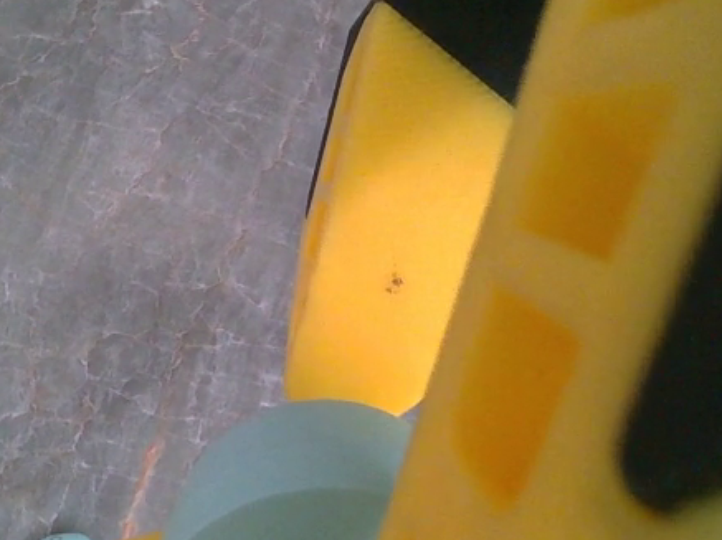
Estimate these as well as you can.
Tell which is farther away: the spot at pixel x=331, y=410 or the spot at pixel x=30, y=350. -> The spot at pixel x=30, y=350
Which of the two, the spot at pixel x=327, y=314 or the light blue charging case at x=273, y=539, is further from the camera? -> The spot at pixel x=327, y=314
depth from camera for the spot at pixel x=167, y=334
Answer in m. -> Approximately 0.292 m
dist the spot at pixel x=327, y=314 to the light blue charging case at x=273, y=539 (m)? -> Approximately 0.044 m
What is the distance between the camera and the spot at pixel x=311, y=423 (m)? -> Approximately 0.076 m
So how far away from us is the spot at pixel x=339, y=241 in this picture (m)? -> Approximately 0.100 m
